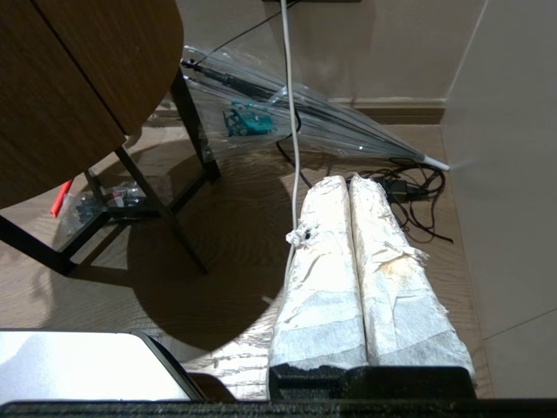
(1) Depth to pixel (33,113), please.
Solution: 29.4 cm
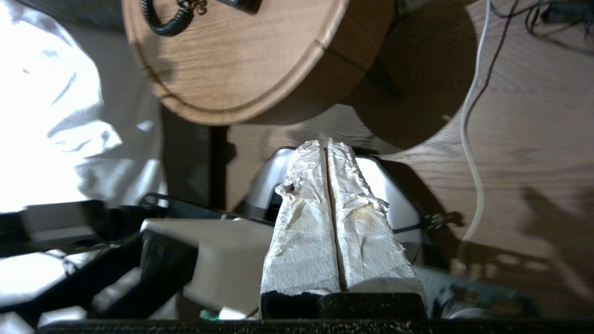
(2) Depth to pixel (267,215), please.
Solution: 79.5 cm
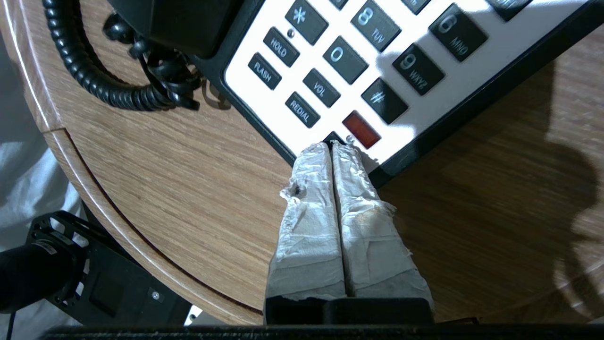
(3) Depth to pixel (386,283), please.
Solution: 8.3 cm
